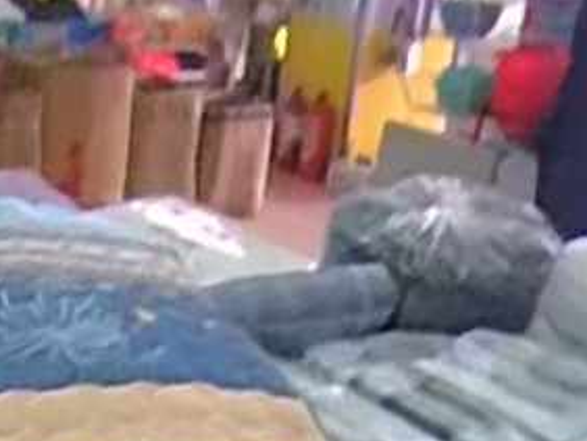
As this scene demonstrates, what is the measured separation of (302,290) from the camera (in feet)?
9.455

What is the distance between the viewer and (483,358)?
9.300 ft

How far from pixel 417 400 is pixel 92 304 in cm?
99.7

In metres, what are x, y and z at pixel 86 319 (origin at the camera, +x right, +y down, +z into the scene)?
(-0.254, 0.121, 1.594)

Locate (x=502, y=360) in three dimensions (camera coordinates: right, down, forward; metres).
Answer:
(0.433, 0.293, 2.768)

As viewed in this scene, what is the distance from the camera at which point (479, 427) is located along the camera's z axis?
7.401 ft

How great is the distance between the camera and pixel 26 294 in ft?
5.262

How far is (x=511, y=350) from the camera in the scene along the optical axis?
9.131 ft

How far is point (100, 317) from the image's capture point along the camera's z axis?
1606 millimetres

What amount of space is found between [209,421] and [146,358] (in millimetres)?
131

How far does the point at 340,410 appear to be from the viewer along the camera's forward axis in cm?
256.0

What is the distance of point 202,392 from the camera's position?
145.7cm

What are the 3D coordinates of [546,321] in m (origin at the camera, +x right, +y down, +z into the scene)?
(0.535, 0.217, 2.847)

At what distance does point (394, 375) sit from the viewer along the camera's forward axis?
248.7 cm
